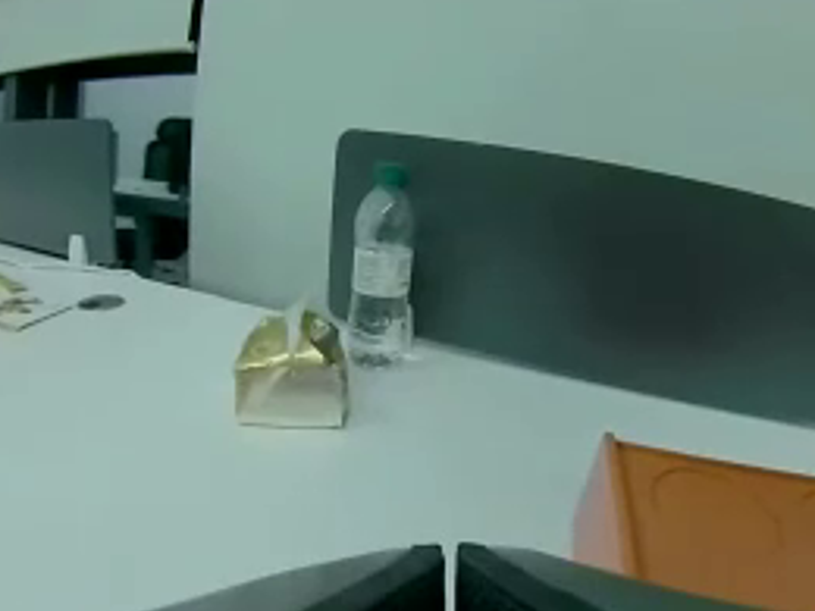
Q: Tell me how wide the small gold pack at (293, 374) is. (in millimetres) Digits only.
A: 91
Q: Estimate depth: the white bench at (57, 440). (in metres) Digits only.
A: 0.314
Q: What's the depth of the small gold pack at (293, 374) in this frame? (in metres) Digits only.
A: 0.380
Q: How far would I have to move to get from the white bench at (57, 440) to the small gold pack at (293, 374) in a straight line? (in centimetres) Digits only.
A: 20.4
